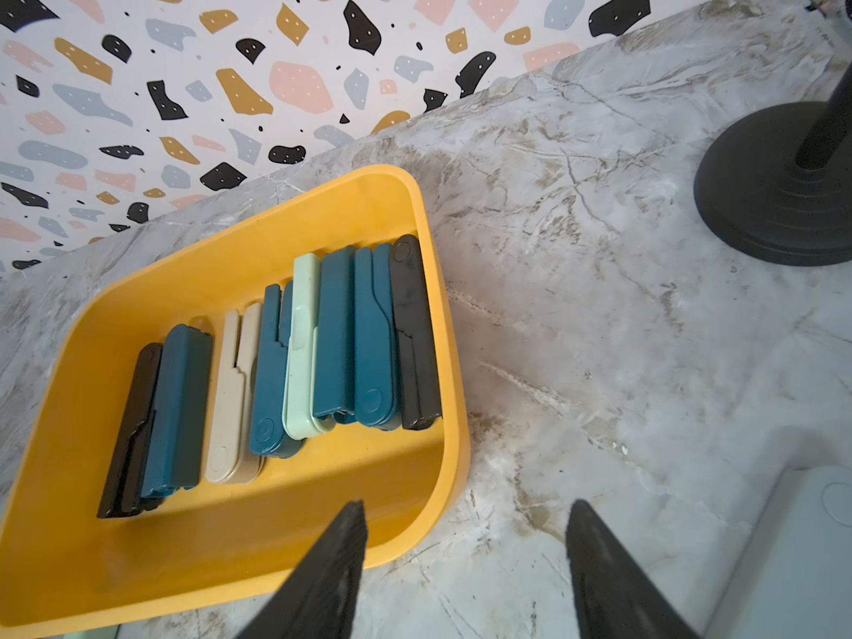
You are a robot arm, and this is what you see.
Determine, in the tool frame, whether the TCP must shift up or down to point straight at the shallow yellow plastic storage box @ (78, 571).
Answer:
down
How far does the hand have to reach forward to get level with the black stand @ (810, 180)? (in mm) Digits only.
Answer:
171
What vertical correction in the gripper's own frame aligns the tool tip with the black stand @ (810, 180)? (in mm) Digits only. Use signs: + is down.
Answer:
-60
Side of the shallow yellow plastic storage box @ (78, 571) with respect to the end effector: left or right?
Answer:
left
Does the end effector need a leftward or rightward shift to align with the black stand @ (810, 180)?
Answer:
right
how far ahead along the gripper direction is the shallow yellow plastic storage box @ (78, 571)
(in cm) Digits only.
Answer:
10.0
